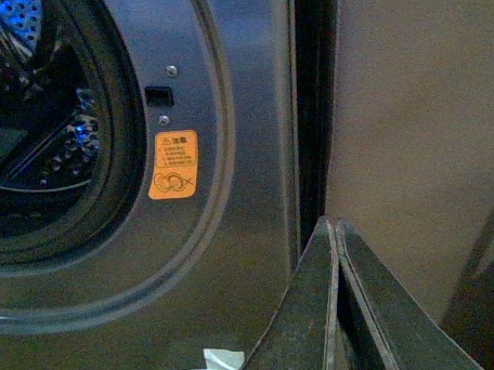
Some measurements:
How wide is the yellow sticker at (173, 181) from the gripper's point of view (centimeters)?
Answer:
Looks like 3.3 cm.
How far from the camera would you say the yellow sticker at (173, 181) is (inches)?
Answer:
Estimated at 12.8 in.
